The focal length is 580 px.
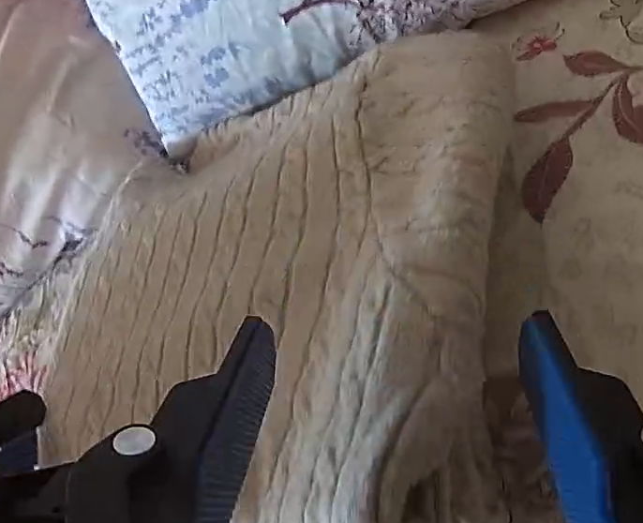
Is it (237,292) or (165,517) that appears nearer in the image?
(165,517)

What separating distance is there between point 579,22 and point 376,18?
9.8 centimetres

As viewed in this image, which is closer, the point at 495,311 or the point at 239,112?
the point at 495,311

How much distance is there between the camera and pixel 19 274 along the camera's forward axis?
48.5 centimetres

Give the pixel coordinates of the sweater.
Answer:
(360, 285)

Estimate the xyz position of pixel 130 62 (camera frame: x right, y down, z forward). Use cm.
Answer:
(-12.3, -12.1, 33.5)

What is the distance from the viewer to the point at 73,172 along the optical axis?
403mm

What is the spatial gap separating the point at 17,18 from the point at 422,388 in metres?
0.375

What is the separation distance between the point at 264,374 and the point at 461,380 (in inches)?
2.06

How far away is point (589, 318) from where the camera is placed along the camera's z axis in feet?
0.523

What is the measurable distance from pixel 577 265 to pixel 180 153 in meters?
0.279

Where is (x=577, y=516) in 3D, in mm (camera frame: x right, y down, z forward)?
(37, 40, 75)

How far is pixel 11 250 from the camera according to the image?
457 millimetres

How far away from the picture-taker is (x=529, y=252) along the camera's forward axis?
18.7 centimetres

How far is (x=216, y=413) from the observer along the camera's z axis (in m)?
0.091

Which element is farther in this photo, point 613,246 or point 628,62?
point 628,62

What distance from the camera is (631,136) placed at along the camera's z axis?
0.590ft

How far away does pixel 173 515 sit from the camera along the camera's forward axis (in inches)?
2.85
